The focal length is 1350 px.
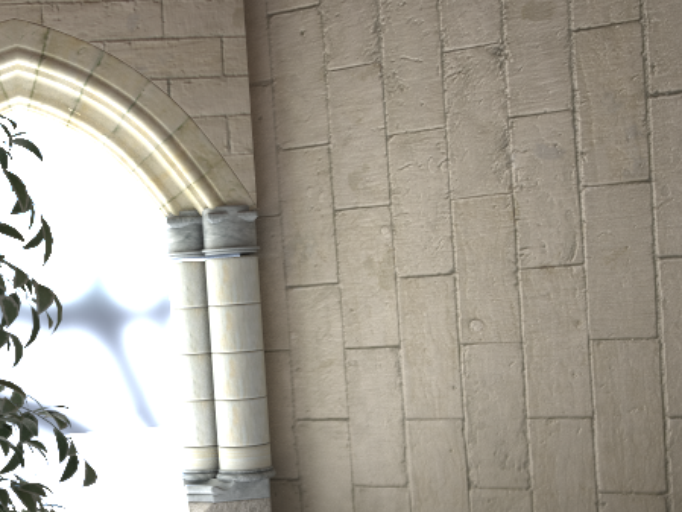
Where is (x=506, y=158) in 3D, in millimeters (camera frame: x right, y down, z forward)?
(741, -430, 6214)

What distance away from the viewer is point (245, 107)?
664 cm

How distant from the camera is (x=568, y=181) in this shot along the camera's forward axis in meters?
6.07

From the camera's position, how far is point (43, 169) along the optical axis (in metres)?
8.22

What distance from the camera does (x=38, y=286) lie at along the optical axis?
204 cm

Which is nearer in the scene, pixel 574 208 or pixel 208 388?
pixel 574 208

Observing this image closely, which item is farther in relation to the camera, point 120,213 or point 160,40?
point 120,213

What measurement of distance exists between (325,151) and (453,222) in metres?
0.77

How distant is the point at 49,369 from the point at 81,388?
0.23 m

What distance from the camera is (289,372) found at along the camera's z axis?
6.79 meters

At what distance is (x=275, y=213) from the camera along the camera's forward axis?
6.83m

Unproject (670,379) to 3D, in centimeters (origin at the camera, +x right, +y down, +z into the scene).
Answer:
(141, 53, 584)

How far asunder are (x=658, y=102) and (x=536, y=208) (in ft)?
2.25

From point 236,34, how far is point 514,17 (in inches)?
53.2

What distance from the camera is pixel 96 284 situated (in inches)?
325

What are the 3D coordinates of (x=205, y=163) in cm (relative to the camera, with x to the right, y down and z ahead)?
(-66, -45, 658)

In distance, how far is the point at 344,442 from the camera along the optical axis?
21.8 feet

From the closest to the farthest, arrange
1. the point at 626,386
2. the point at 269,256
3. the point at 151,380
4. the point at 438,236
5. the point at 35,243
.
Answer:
the point at 35,243
the point at 626,386
the point at 438,236
the point at 269,256
the point at 151,380

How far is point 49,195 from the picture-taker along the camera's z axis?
8215 mm

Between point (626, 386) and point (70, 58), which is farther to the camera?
point (70, 58)

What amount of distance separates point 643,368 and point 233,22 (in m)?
2.55

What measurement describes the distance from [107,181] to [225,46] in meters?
1.97

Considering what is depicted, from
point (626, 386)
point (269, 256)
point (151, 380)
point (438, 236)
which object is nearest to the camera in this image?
point (626, 386)
